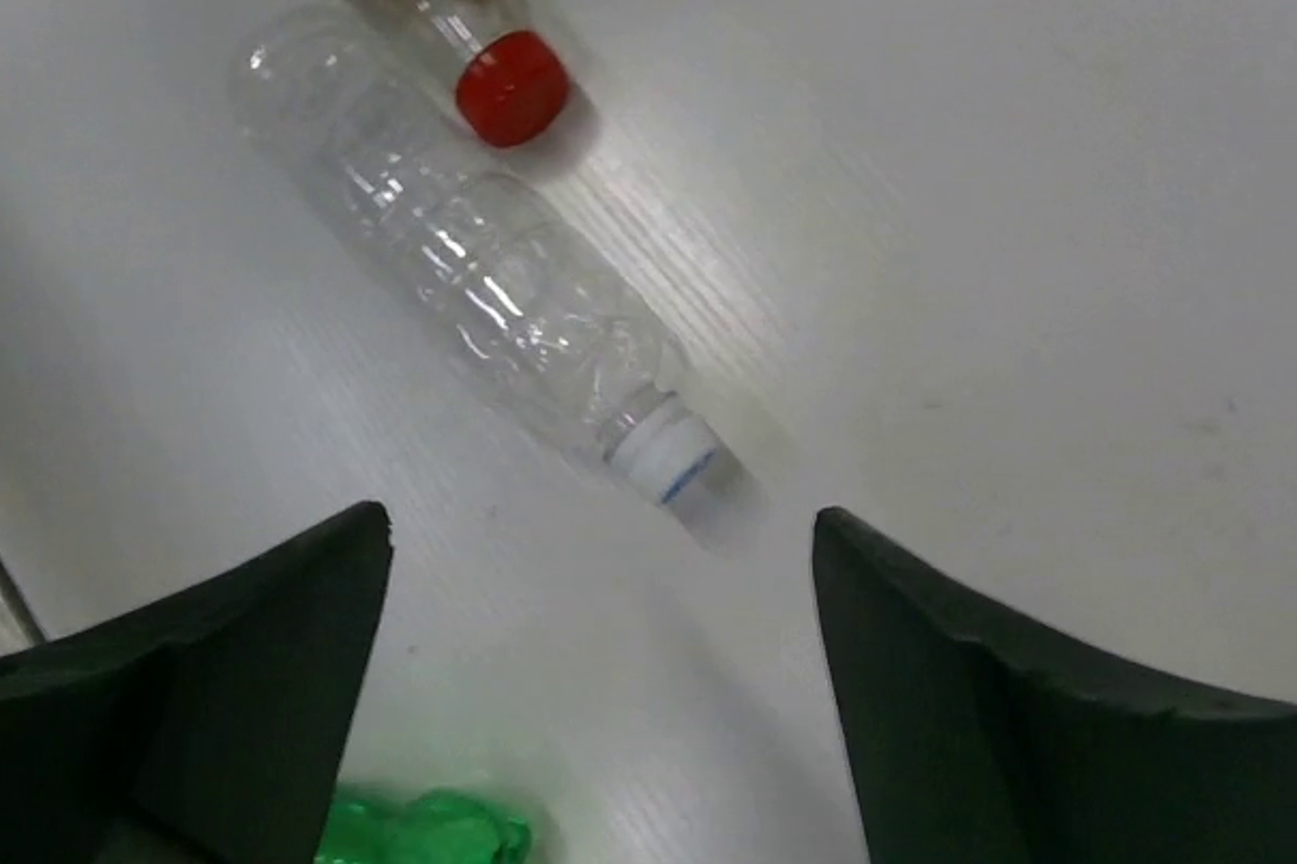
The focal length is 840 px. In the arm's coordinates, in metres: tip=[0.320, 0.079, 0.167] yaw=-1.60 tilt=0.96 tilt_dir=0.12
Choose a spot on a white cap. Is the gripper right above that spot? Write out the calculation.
White cap: pixel (669, 449)
Spot straight below the gripper: (707, 502)
Offset right in the picture ≈ -0.005 m
Offset up in the picture ≈ 0.017 m
Picture right, in the arm's axes = (cos(yaw), sin(yaw)) = (cos(-1.60), sin(-1.60)) = (-0.029, -1.000)
Picture up, in the arm's axes = (-sin(yaw), cos(yaw)) = (1.000, -0.029)
Move = offset right · picture right + offset up · picture up = -0.005 · (-0.029, -1.000) + 0.017 · (1.000, -0.029) = (0.017, 0.005) m
New position = tip + move = (0.320, 0.079) + (0.017, 0.005) = (0.337, 0.084) m
Distance to move = √(0.017² + 0.005²) = 0.018 m
Lined up (within 0.02 m)? 0.018 < 0.02, so yes
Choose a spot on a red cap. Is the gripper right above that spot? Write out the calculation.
Red cap: pixel (513, 88)
Spot straight below the gripper: (707, 502)
Offset right in the picture ≈ -0.062 m
Offset up in the picture ≈ 0.142 m
Picture right, in the arm's axes = (cos(yaw), sin(yaw)) = (cos(-1.60), sin(-1.60)) = (-0.029, -1.000)
Picture up, in the arm's axes = (-sin(yaw), cos(yaw)) = (1.000, -0.029)
Move = offset right · picture right + offset up · picture up = -0.062 · (-0.029, -1.000) + 0.142 · (1.000, -0.029) = (0.144, 0.058) m
New position = tip + move = (0.320, 0.079) + (0.144, 0.058) = (0.464, 0.137) m
Distance to move = √(0.144² + 0.058²) = 0.155 m
Lined up (within 0.02 m)? 0.155 ≥ 0.02, so no
